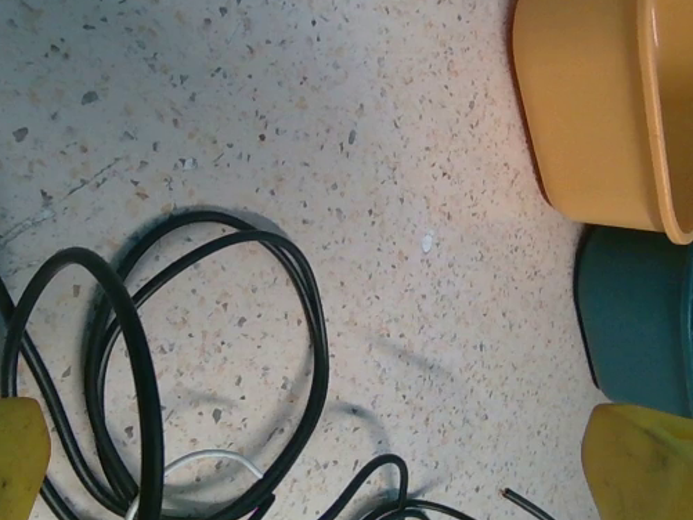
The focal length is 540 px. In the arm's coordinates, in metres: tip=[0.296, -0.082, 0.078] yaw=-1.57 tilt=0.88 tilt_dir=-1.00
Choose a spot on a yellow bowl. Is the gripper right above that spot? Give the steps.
Yellow bowl: pixel (630, 33)
Where the gripper would land: (130, 354)
Error right in the image ≈ 0.184 m
Error up in the image ≈ 0.109 m
Image right, in the arm's axes = (cos(yaw), sin(yaw)) = (cos(-1.57), sin(-1.57)) = (0.001, -1.000)
Image up, in the arm's axes = (-sin(yaw), cos(yaw)) = (1.000, 0.001)
Move = error right * image right + error up * image up = 0.184 * (0.001, -1.000) + 0.109 * (1.000, 0.001) = (0.109, -0.184) m
New position = tip + move = (0.296, -0.082) + (0.109, -0.184) = (0.405, -0.266) m
Length of the move = sqrt(0.109^2 + (-0.184)^2) = 0.214 m
Lined up (within 0.02 m)? 0.214 >= 0.02, so no
